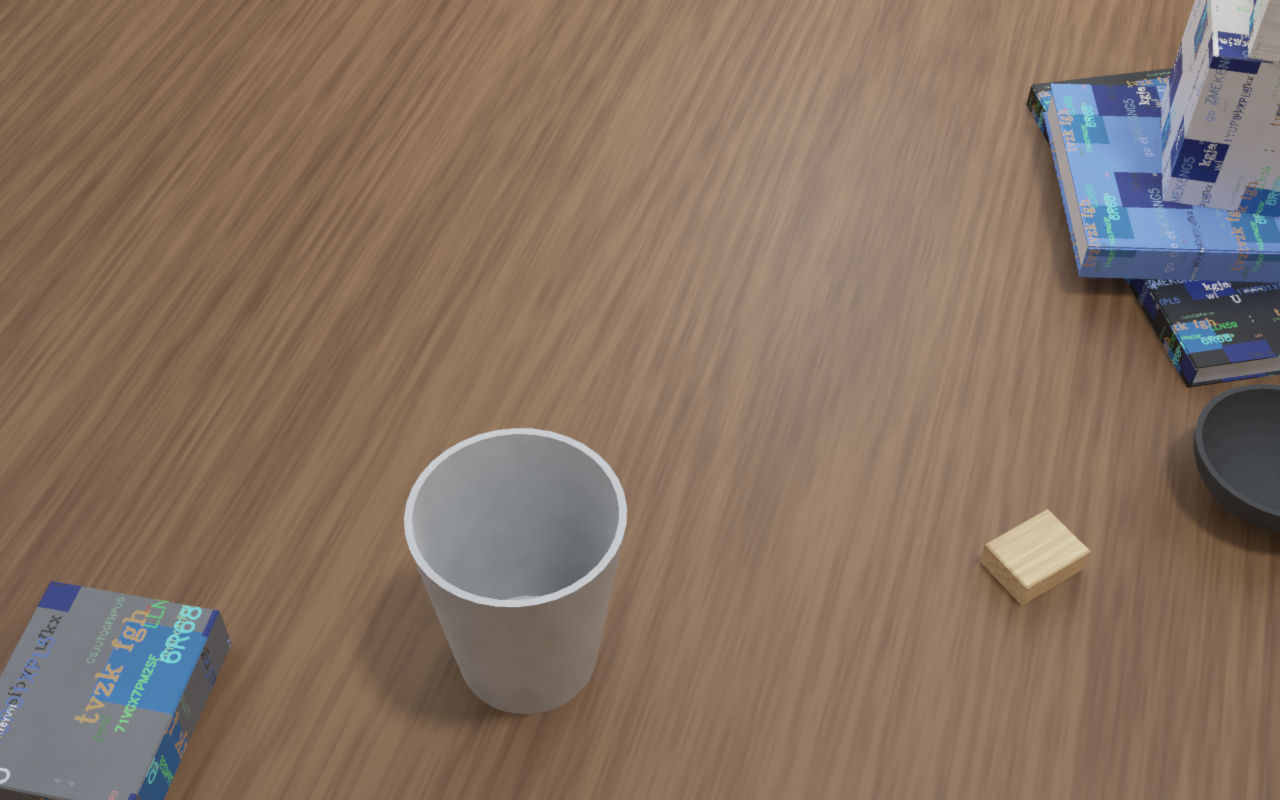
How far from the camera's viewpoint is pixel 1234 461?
0.743m

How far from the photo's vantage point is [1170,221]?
0.807m

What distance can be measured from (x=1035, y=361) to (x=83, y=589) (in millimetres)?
474

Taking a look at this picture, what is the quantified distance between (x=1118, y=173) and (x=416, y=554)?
46.3cm

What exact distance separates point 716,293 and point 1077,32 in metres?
0.337

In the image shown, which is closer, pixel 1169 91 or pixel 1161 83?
pixel 1169 91

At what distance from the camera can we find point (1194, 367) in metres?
0.769

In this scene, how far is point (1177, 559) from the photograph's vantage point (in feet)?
2.327

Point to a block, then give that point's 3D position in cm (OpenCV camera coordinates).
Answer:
(1034,556), at (17.8, 7.1, 69.2)

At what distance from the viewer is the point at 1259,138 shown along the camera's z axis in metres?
0.775

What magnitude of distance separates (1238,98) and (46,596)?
60.9 centimetres

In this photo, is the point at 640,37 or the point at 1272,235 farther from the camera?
the point at 640,37

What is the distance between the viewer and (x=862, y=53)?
3.156 ft

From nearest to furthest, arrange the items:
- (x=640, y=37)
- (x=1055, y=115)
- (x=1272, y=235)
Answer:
1. (x=1272, y=235)
2. (x=1055, y=115)
3. (x=640, y=37)

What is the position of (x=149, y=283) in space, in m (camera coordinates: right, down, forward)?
(-0.264, -0.063, 0.822)

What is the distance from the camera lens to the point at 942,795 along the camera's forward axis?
0.630m

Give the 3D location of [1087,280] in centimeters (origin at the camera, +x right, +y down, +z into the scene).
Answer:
(24.3, -6.5, 83.0)

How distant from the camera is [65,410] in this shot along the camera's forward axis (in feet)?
2.503
